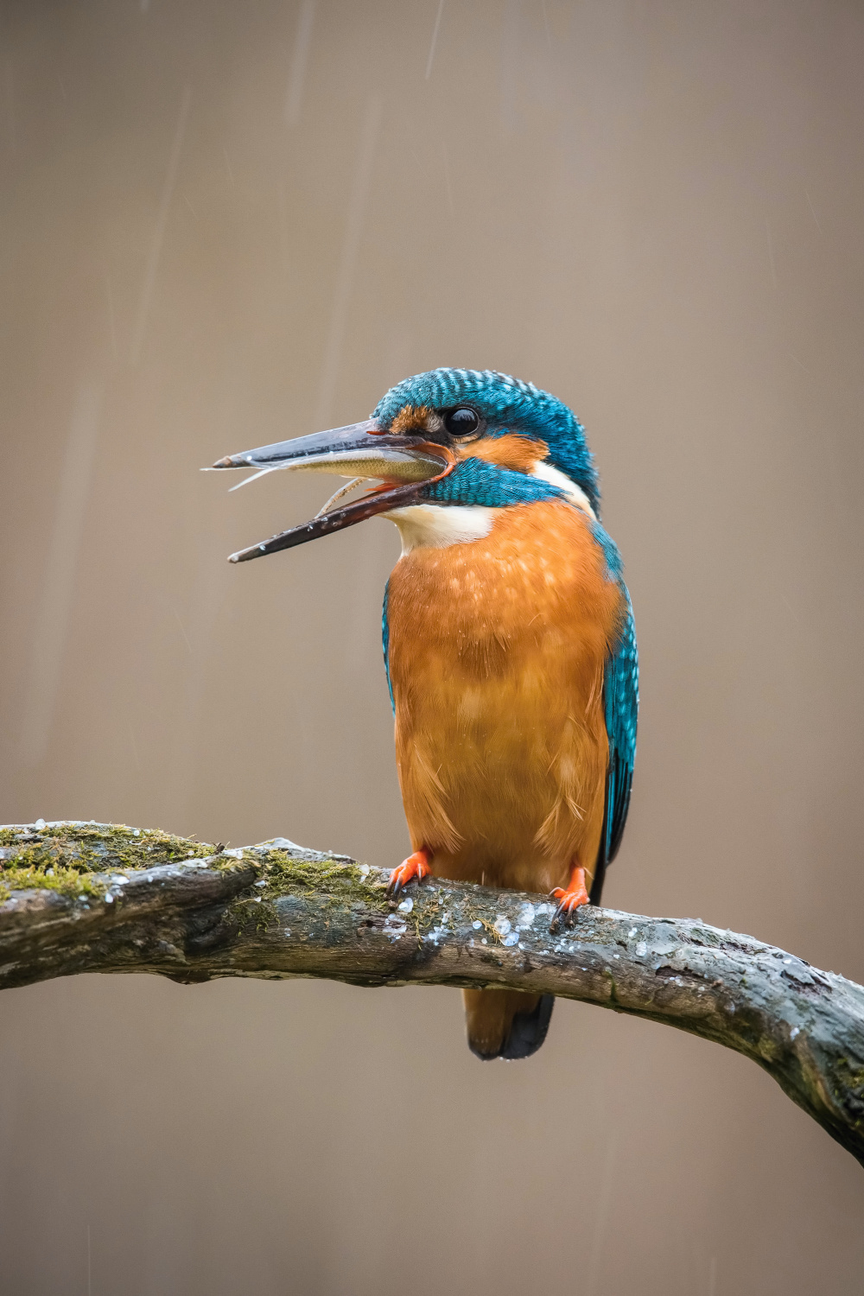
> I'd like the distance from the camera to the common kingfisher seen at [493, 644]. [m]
0.261 meters
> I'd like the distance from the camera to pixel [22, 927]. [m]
0.206 meters
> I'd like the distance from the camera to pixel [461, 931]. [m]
0.247 meters
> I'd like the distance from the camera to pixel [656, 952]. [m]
0.241 meters
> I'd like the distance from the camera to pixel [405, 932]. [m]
0.244 meters
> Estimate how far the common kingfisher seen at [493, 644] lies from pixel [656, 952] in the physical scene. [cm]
6.3 centimeters
